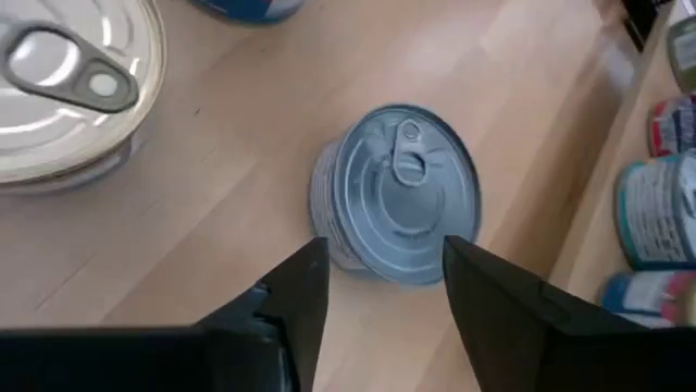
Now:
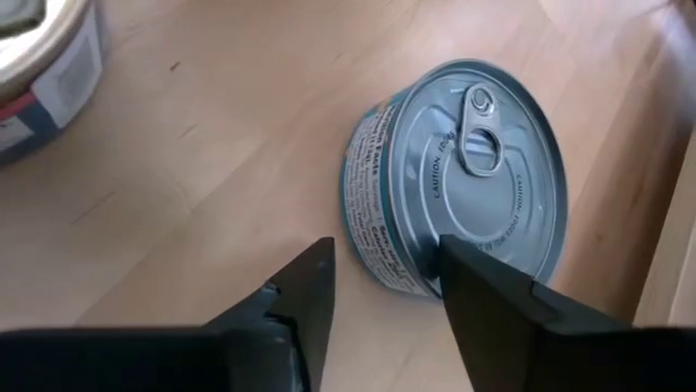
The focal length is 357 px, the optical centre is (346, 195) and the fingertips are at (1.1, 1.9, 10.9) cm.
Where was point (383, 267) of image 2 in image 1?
[341, 250]
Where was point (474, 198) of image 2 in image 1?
[405, 202]
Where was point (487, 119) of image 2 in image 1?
[415, 144]
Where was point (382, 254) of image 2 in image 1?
[335, 241]
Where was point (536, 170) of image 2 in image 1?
[457, 179]
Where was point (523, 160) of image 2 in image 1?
[446, 173]
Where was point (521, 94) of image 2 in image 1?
[443, 125]
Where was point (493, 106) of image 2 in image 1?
[420, 134]
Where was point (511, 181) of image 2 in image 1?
[435, 188]
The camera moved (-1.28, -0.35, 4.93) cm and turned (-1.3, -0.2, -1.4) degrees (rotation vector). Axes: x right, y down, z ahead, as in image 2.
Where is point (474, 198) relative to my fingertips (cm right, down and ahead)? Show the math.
Match in image 1: (405, 202)
Lens distortion: small
With the camera's turn undone = (405, 202) rotated by (1.3, 0.2, 1.4) degrees = (406, 195)
Parallax in x = 406 − 474 = -68 px
Pixels from centre = 406 − 346 = 60 px
Depth = (focal length × move right − pixels from centre × move ahead) ÷ parallax = (357 × (-1.28) − 60 × 4.93) ÷ (-68) = (-456.96 − 295.8) ÷ (-68) = -752.76 ÷ (-68) = 11.1 cm
Right of the camera = (x − centre x) × depth ÷ focal length = (474 − 346) × 11.1 ÷ 357 = 4.0 cm
Down from the camera = (y − centre y) × depth ÷ focal length = (198 − 195) × 11.1 ÷ 357 = 0.1 cm
Offset = (right, down, depth) − fingertips = (4.0, 0.1, 11.1) − (1.1, 1.9, 10.9) = (2.9, -1.8, 0.2) cm
Between the fingers? maybe
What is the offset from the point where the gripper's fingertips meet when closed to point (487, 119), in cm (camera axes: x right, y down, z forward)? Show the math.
Match in image 1: (415, 144)
Lens distortion: small
With the camera's turn undone = (415, 144) rotated by (1.3, 0.2, 1.4) degrees = (418, 137)
Parallax in x = 418 − 487 = -69 px
Pixels from centre = 418 − 346 = 72 px
Depth = (focal length × move right − pixels from centre × move ahead) ÷ parallax = (357 × (-1.28) − 72 × 4.93) ÷ (-69) = (-456.96 − 354.96) ÷ (-69) = -811.92 ÷ (-69) = 11.8 cm
Right of the camera = (x − centre x) × depth ÷ focal length = (487 − 346) × 11.8 ÷ 357 = 4.7 cm
Down from the camera = (y − centre y) × depth ÷ focal length = (119 − 195) × 11.8 ÷ 357 = -2.5 cm
Offset = (right, down, depth) − fingertips = (4.7, -2.5, 11.8) − (1.1, 1.9, 10.9) = (3.6, -4.4, 0.9) cm
Between the fingers? no
